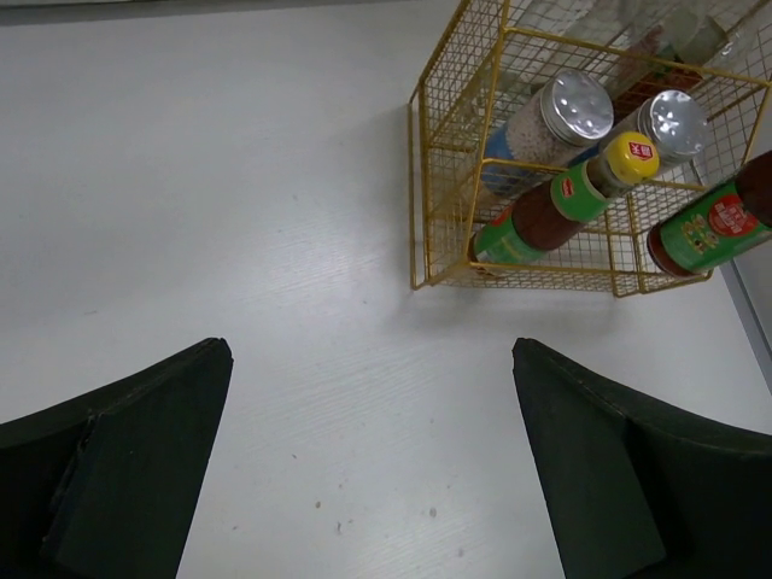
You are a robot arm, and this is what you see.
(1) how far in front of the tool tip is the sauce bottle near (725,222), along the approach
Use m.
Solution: 0.148m forward.
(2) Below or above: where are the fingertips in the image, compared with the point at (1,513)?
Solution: In the image, the fingertips are above the point at (1,513).
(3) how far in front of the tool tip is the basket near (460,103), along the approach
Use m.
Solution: 0.324m forward.
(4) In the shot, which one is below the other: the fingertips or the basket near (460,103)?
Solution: The fingertips appear below the basket near (460,103) in the shot.
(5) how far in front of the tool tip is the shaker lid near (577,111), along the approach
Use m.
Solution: 0.238m forward.
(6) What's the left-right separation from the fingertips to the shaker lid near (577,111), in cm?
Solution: Best guess: 14.4cm to the right.
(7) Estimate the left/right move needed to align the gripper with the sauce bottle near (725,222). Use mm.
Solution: My estimate is 227mm to the right.
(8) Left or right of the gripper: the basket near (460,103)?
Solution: Right.
